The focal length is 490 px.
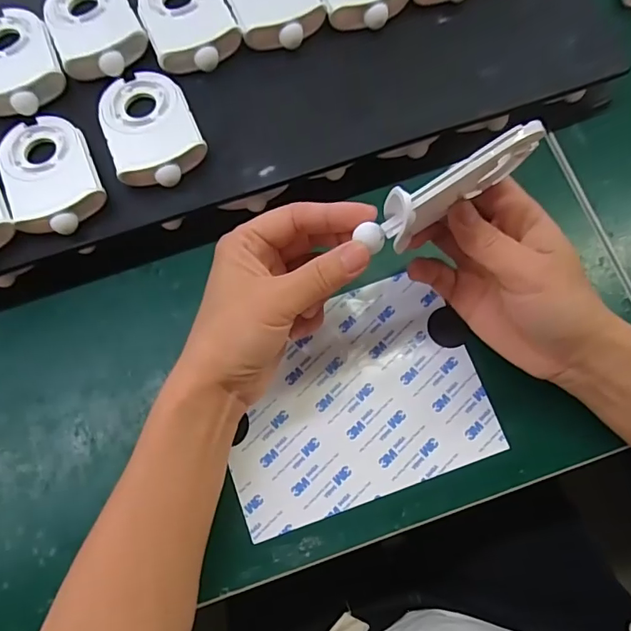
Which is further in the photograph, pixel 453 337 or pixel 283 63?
pixel 283 63

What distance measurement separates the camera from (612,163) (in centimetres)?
38.0

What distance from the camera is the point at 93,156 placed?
34.7 cm

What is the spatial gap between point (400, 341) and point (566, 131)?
0.694 feet

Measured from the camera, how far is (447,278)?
312 millimetres

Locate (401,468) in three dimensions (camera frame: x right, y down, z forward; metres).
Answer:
(0.055, 0.100, 0.300)

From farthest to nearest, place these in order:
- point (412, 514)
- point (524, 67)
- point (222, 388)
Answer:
point (524, 67) → point (412, 514) → point (222, 388)

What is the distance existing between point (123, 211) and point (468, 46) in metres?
0.267

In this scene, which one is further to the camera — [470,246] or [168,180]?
[168,180]

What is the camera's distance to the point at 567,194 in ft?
1.235

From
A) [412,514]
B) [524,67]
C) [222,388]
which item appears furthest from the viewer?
[524,67]

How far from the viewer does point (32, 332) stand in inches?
13.54

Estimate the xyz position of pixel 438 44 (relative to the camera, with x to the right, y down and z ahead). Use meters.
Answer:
(0.087, -0.184, 0.384)

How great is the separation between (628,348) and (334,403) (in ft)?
0.558

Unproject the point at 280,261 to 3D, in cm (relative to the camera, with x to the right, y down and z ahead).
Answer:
(-2.0, -2.7, 29.4)

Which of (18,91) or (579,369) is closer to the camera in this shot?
(579,369)

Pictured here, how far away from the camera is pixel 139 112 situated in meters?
0.360

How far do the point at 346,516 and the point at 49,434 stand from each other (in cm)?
20.4

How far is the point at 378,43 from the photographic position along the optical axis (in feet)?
1.254

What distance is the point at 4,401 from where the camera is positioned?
1.076 feet

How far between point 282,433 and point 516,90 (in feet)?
0.930

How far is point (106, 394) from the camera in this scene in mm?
328

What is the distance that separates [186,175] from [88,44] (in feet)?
0.405
